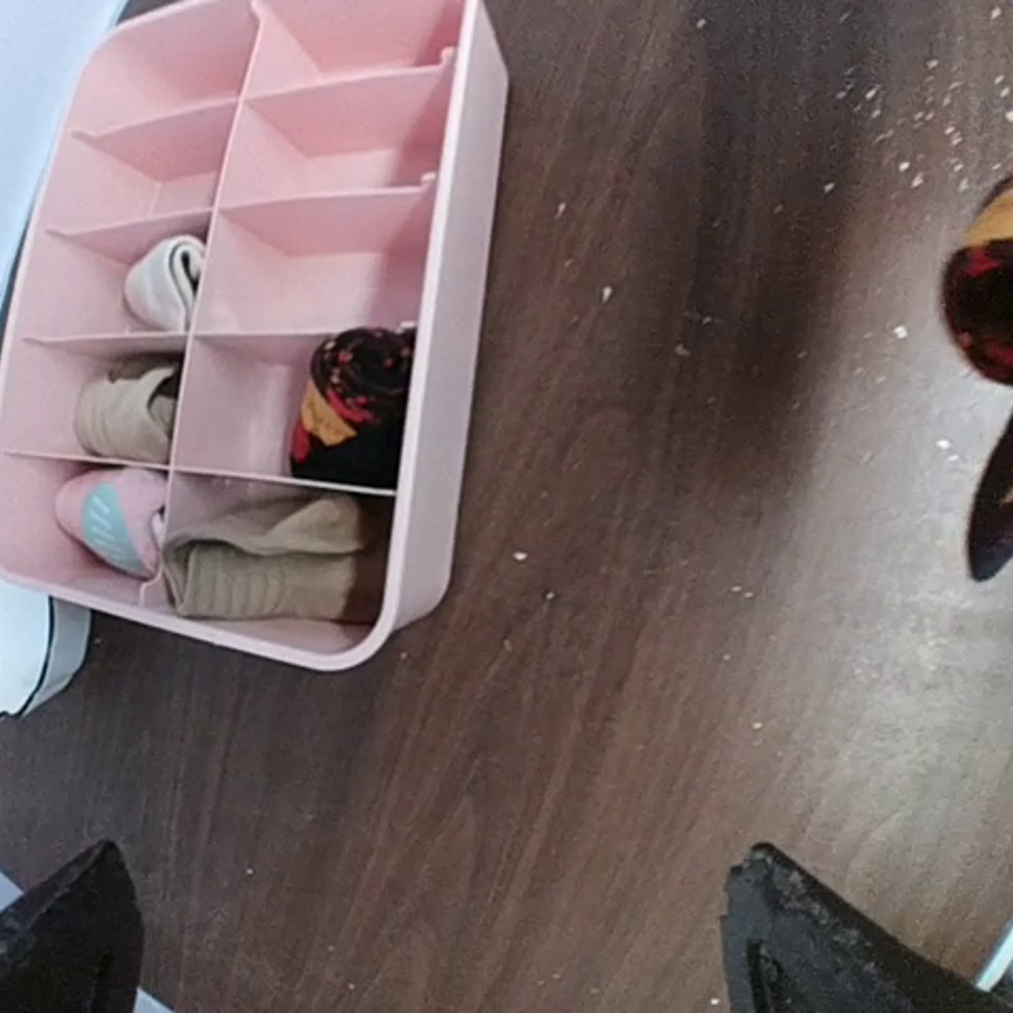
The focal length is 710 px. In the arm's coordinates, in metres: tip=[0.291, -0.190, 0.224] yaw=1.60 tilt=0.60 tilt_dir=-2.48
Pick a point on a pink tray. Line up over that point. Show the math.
Pink tray: pixel (317, 136)
Spot straight below the gripper: (619, 677)
Error right in the image ~ -0.133 m
Error up in the image ~ 0.262 m
Image right, in the arm's axes = (cos(yaw), sin(yaw)) = (cos(1.60), sin(1.60)) = (-0.029, 1.000)
Image up, in the arm's axes = (-sin(yaw), cos(yaw)) = (-1.000, -0.029)
Move = error right * image right + error up * image up = -0.133 * (-0.029, 1.000) + 0.262 * (-1.000, -0.029) = (-0.258, -0.141) m
New position = tip + move = (0.291, -0.190) + (-0.258, -0.141) = (0.033, -0.331) m
Length of the move = sqrt((-0.258)**2 + (-0.141)**2) = 0.294 m
Already lined up (within 0.02 m)? 0.294 >= 0.02, so no
